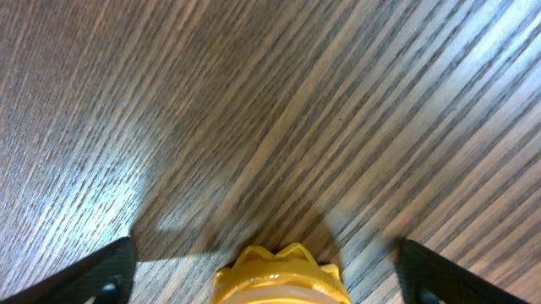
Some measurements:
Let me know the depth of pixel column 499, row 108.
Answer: ~7.9 cm
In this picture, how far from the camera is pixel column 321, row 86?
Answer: ~7.9 cm
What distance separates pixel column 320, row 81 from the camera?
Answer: ~7.9 cm
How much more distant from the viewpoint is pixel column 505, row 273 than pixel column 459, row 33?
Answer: ~2.4 cm
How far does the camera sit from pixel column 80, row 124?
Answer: ~8.6 cm
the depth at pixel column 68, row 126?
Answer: ~8.6 cm
